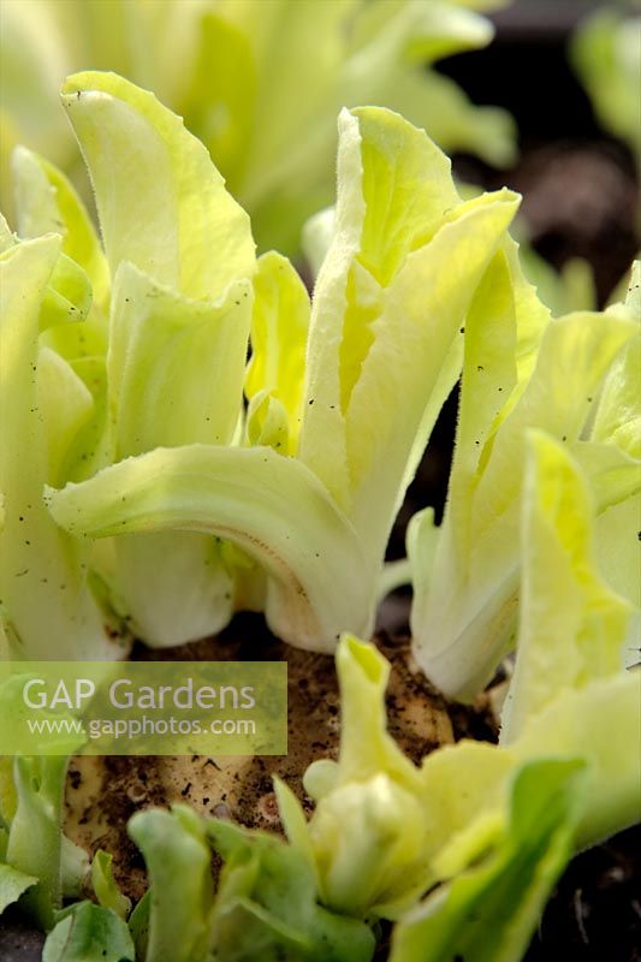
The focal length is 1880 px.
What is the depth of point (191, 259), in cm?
23.4
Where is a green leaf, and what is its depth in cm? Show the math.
Location: (390, 314)
Opposite edges: (368, 548), (415, 130)
Apparent span = √((415 − 368)² + (548 − 130)²) = 421 px
Actual span ≈ 5.0 cm
Distance from the camera = focal length × actual span ÷ apparent span = 1880 × 5.0 ÷ 421 = 22.3 cm
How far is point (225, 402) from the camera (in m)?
0.232
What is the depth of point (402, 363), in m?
0.222
